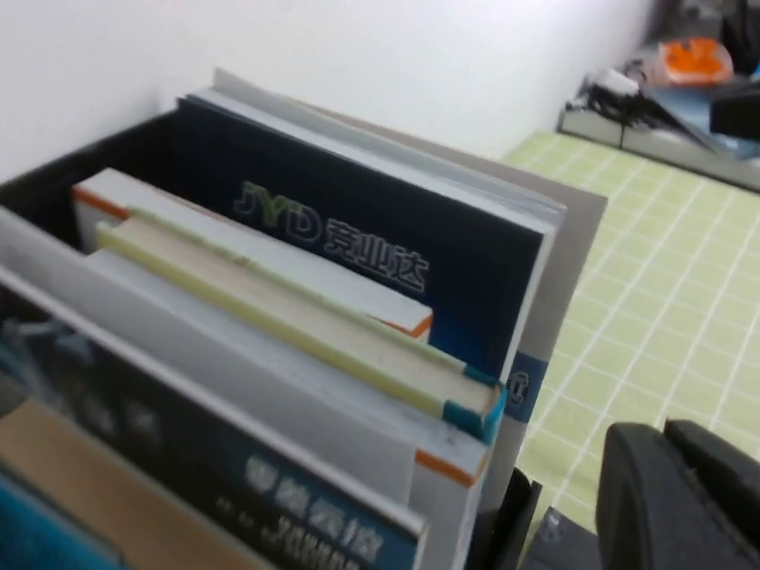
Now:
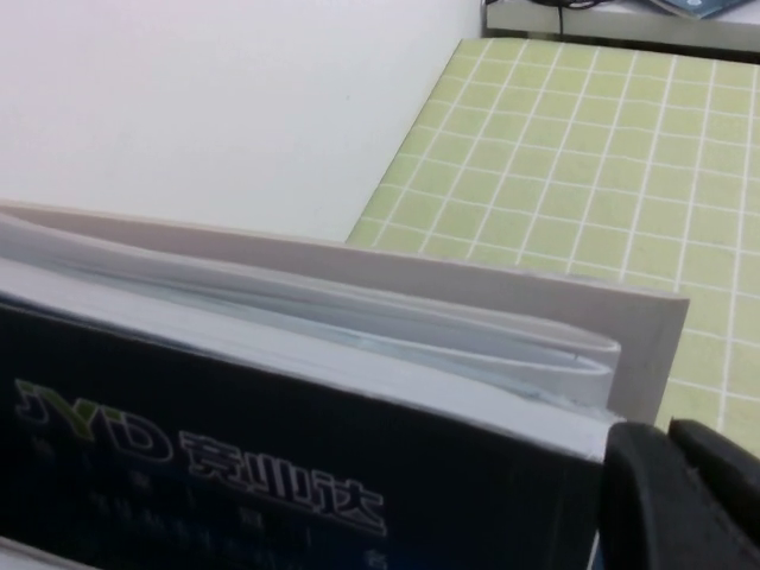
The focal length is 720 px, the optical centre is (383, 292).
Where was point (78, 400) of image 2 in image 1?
[278, 196]
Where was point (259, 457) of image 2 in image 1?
[368, 237]
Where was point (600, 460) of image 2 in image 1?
[541, 234]
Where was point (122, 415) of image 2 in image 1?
[300, 207]
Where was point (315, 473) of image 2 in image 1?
[396, 247]
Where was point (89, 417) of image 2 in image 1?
[279, 209]
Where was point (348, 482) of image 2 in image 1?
[412, 253]
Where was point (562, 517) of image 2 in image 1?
[517, 273]
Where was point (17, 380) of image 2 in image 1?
[244, 181]
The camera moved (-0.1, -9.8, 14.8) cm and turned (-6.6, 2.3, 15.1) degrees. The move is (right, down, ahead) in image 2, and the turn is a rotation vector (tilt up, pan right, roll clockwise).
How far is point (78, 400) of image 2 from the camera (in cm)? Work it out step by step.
Match in image 1: (278, 196)
Lens distortion: small
Without the rotation = (278, 196) rotated by (6.6, -2.3, -15.1) degrees = (213, 146)
Disparity in y = 146 - 400 = -254 px
Pixels from centre = 146 - 292 = -146 px
Depth = (focal length × move down - pixels from centre × move ahead) / disparity = (720 × (-9.8) - (-146) × 14.8) / (-254) = (-7056 - (-2160.8)) / (-254) = -4895.2 / (-254) = 19.3 cm
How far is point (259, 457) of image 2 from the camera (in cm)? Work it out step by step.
Match in image 1: (368, 237)
Lens distortion: small
Without the rotation = (368, 237) rotated by (6.6, -2.3, -15.1) degrees = (314, 163)
Disparity in y = 163 - 457 = -294 px
Pixels from centre = 163 - 292 = -129 px
Depth = (focal length × move down - pixels from centre × move ahead) / disparity = (720 × (-9.8) - (-129) × 14.8) / (-294) = (-7056 - (-1909.2)) / (-294) = -5146.8 / (-294) = 17.5 cm
